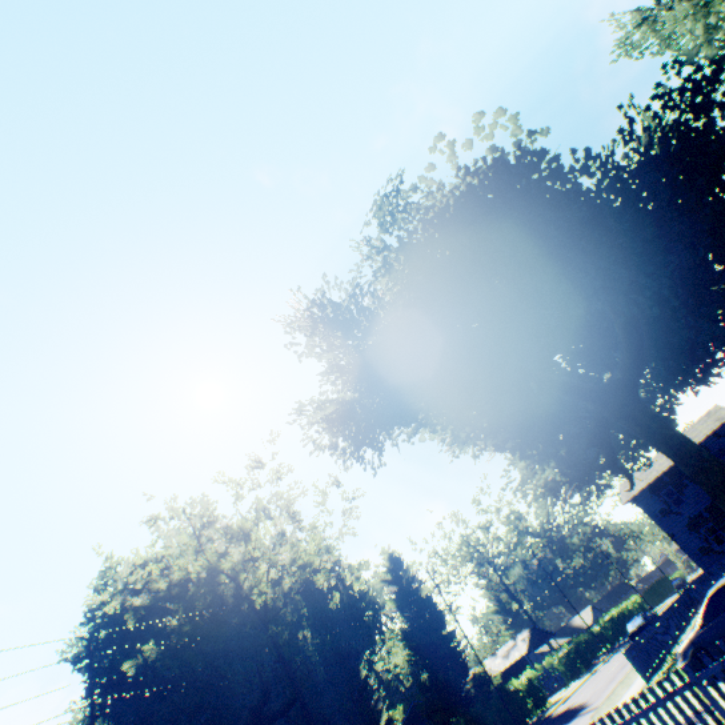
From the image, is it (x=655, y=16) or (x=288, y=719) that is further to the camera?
(x=288, y=719)

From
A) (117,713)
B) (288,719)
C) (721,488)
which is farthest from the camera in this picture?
(288,719)

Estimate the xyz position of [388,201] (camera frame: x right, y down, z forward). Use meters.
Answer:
(1.69, -10.45, 27.50)

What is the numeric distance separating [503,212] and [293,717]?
209 ft

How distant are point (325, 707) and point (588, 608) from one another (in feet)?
174

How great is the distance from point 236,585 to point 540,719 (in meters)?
24.2

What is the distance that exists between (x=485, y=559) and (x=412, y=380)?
61645 mm

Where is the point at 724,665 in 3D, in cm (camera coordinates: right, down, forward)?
(610, 510, 725)

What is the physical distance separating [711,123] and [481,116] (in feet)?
38.4

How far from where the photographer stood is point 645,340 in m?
24.3

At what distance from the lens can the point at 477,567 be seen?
79.8m

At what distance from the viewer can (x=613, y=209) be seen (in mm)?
19604

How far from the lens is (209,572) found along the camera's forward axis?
2961 centimetres

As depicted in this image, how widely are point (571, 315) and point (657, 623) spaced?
1727cm

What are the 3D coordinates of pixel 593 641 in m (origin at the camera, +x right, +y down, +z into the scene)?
(32.75, 39.44, 60.92)

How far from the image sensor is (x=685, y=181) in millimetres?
21402

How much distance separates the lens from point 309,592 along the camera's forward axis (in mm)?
55198

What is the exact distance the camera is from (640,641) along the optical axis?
1946cm

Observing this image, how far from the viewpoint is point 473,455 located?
32.8 m

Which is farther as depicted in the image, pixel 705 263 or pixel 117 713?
pixel 117 713

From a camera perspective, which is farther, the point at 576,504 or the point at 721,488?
the point at 576,504

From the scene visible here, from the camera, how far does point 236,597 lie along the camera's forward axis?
2809cm

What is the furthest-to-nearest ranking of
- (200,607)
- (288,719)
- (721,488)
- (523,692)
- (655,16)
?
(288,719) → (523,692) → (655,16) → (200,607) → (721,488)
